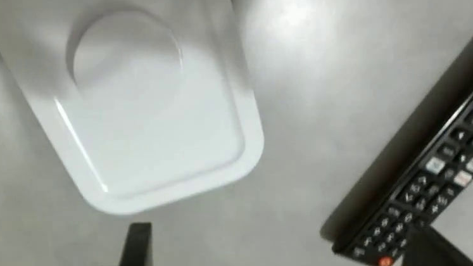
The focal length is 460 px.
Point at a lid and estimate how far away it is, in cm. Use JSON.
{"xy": [111, 26], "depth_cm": 24.5}
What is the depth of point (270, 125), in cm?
29.1
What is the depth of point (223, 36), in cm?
25.3
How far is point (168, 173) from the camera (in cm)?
30.2
